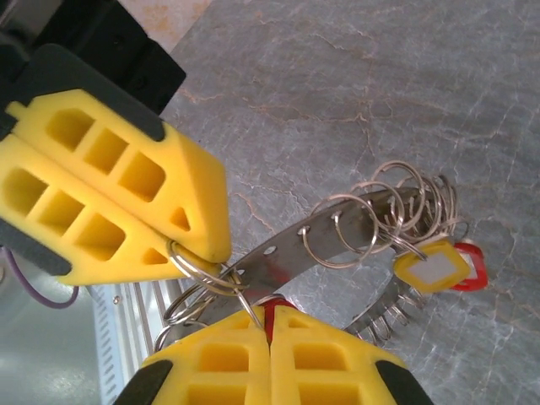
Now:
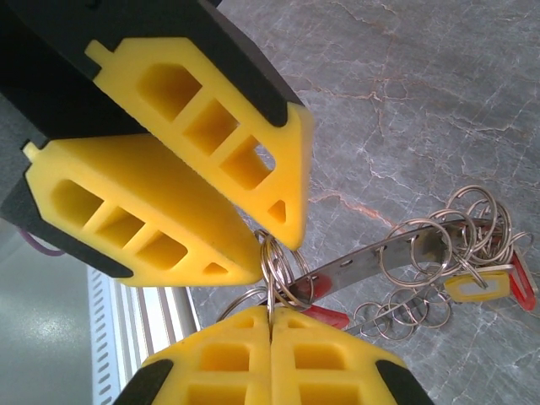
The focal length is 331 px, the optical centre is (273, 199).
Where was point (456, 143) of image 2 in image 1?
[446, 155]
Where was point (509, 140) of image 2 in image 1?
[498, 146]
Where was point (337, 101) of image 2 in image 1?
[325, 126]
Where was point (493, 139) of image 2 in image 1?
[482, 147]
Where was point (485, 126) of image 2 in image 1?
[472, 135]
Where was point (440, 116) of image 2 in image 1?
[427, 129]
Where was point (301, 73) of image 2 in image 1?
[288, 104]
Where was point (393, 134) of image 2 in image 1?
[383, 152]
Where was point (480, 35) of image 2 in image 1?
[455, 49]
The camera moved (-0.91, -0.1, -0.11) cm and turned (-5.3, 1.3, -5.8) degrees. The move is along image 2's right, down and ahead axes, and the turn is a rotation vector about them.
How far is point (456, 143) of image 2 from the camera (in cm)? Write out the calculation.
Same point in image 1: (446, 155)
Lens distortion: small
Corrected for the turn = (446, 155) rotated by (5.3, -1.3, 5.8) degrees = (444, 142)
Disparity in x = 444 − 456 = -12 px
Pixels from centre = 444 − 273 = 171 px
Depth = (focal length × move right − pixels from centre × move ahead) ÷ disparity = (331 × (-0.91) − 171 × (-0.11)) ÷ (-12) = (-301.21 − (-18.81)) ÷ (-12) = -282.4 ÷ (-12) = 23.5 cm
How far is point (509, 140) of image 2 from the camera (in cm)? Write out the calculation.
Same point in image 1: (498, 146)
Lens distortion: small
Corrected for the turn = (498, 146) rotated by (5.3, -1.3, 5.8) degrees = (496, 138)
Disparity in x = 496 − 509 = -13 px
Pixels from centre = 496 − 273 = 223 px
Depth = (focal length × move right − pixels from centre × move ahead) ÷ disparity = (331 × (-0.91) − 223 × (-0.11)) ÷ (-13) = (-301.21 − (-24.53)) ÷ (-13) = -276.68 ÷ (-13) = 21.3 cm
